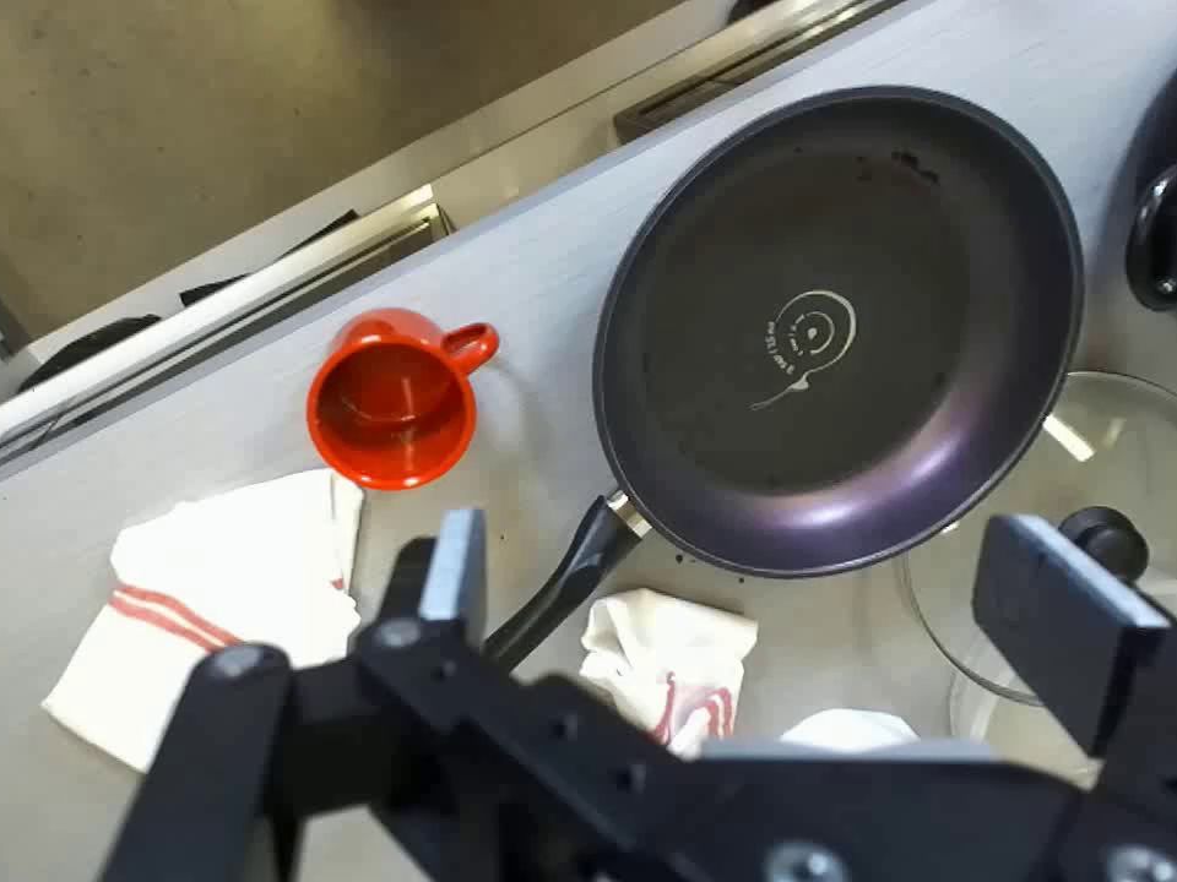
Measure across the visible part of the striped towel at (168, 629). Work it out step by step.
Actual span ≈ 25.1 cm
Endpoints: (42, 702), (358, 520)
Span in pixels = √((358 - 42)² + (702 - 520)²) = 365 px
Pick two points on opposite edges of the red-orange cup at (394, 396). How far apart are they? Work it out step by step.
Actual span ≈ 10.9 cm
Endpoints: (369, 489), (418, 313)
Span in pixels = √((418 - 369)² + (489 - 313)²) = 183 px
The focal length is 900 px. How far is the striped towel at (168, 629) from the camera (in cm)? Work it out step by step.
Depth = focal length · actual span / span in pixels = 900 · 25.1 / 365 = 61.9 cm
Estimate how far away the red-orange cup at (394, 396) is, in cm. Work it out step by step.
Depth = focal length · actual span / span in pixels = 900 · 10.9 / 183 = 53.6 cm
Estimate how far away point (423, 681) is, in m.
0.11
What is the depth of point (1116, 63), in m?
0.56
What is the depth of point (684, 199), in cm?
52.1
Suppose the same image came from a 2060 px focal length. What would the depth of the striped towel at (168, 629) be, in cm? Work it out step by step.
Depth = focal length · actual span / span in pixels = 2060 · 25.1 / 365 = 141.7 cm
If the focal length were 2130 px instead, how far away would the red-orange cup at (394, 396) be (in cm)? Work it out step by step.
Depth = focal length · actual span / span in pixels = 2130 · 10.9 / 183 = 126.9 cm
